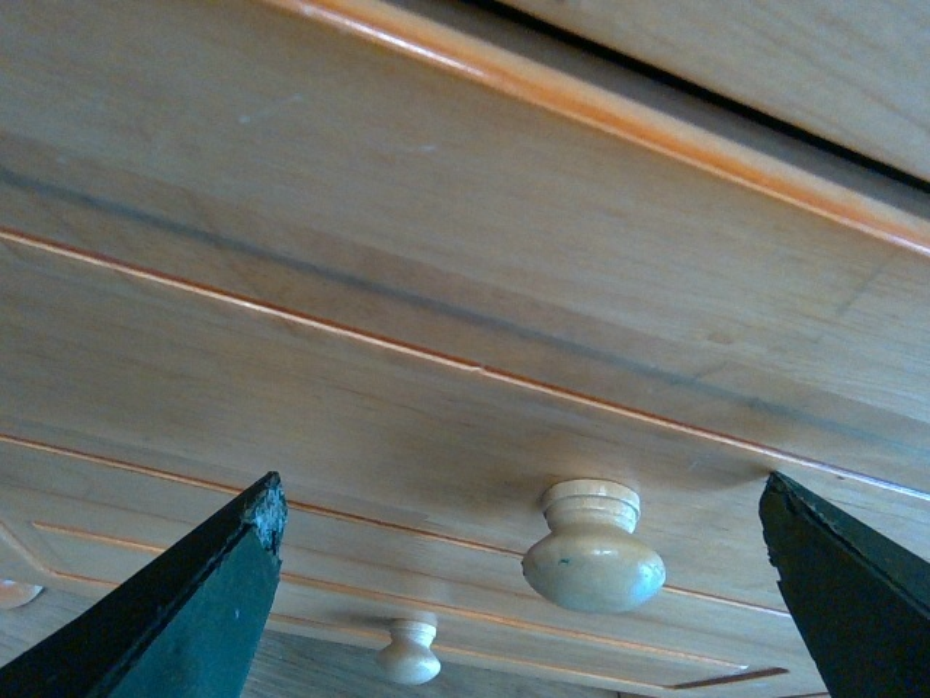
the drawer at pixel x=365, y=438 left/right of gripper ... left
